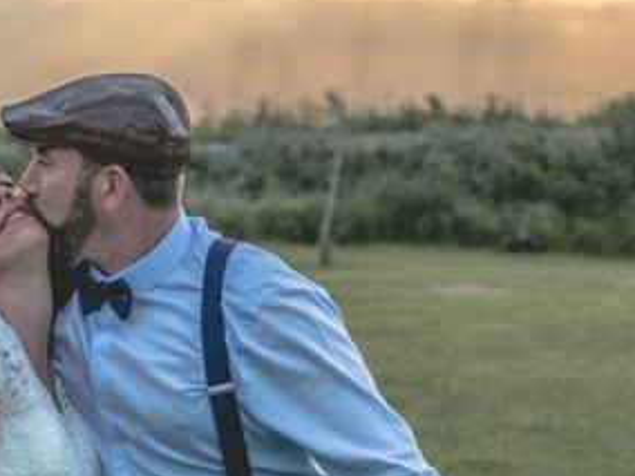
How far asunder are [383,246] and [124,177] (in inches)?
1069

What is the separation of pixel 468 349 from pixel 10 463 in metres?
14.9

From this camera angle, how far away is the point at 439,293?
23261mm

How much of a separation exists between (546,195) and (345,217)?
334cm

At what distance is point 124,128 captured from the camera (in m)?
3.58

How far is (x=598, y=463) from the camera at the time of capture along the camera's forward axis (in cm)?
1304

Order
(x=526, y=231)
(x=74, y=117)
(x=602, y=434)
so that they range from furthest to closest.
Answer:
(x=526, y=231)
(x=602, y=434)
(x=74, y=117)

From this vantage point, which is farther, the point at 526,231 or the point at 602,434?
the point at 526,231

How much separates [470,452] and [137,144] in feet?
32.9

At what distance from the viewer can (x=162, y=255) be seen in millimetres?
3679

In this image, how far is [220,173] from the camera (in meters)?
35.4

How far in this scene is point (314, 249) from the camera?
96.5 ft

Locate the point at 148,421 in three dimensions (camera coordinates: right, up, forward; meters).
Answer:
(-0.30, -0.33, 3.65)

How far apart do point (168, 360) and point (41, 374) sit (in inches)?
10.7

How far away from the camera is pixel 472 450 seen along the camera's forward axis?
13519mm

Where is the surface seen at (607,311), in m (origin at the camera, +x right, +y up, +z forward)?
(3.08, -0.78, 21.57)

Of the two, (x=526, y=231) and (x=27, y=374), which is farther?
(x=526, y=231)

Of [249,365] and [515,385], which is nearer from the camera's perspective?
[249,365]

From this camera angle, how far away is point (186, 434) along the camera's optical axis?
3.65m

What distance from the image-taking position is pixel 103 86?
360 cm

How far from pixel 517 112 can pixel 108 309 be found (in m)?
34.8

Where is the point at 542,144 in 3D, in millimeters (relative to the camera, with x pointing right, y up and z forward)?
(3739, 1563, 33891)

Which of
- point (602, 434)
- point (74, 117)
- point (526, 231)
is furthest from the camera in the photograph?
point (526, 231)
